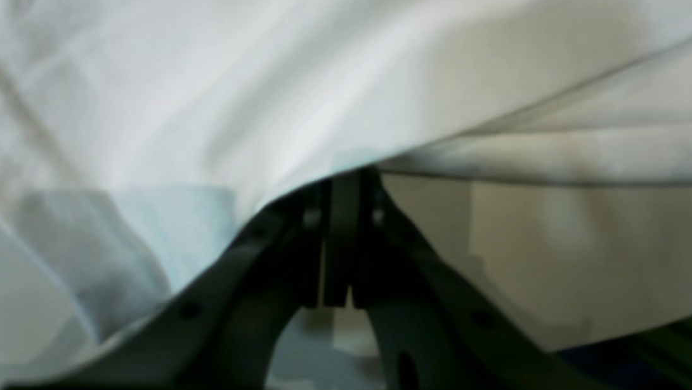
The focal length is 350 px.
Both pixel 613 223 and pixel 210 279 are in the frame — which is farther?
pixel 613 223

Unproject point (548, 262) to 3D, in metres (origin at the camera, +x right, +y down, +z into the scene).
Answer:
(0.086, 0.029, 0.147)

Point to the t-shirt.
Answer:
(244, 93)

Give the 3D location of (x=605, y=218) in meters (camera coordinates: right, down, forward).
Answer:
(0.109, 0.010, 0.145)

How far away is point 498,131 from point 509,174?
1.7cm

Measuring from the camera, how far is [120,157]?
0.385 ft

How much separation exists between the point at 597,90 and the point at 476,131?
4.8cm

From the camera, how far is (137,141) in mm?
118

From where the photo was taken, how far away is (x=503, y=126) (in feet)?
0.429

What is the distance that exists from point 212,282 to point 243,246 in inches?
0.54

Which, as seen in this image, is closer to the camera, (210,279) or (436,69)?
(210,279)

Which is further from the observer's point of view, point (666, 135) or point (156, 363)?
point (666, 135)

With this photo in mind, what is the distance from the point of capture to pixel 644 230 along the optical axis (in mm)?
148

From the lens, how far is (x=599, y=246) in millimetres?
148

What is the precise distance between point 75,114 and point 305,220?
88 millimetres

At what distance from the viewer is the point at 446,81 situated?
125mm

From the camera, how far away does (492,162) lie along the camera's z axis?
5.20 inches

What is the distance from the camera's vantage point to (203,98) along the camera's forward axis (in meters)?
0.117
